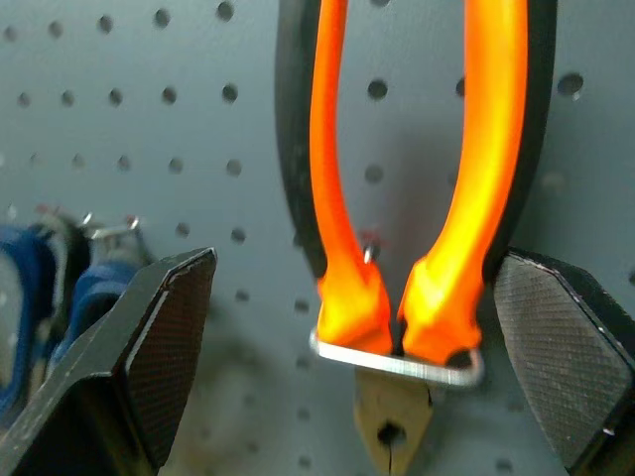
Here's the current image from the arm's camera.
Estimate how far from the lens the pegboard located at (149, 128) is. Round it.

approximately 16 cm

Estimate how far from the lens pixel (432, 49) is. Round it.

approximately 12 cm

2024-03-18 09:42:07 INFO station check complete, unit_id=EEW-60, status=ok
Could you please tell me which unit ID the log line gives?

The unit ID in the log line is EEW-60.

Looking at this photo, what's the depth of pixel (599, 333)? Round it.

approximately 6 cm

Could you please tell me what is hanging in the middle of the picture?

Pliers with orange and black handles

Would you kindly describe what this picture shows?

Orange-and-black-handled pliers hang in a metal holder on a grey pegboard between two dark gripper fingers, with blurry blue-handled items on the left.

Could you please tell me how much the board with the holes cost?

Sorry, I can't tell from a photo.

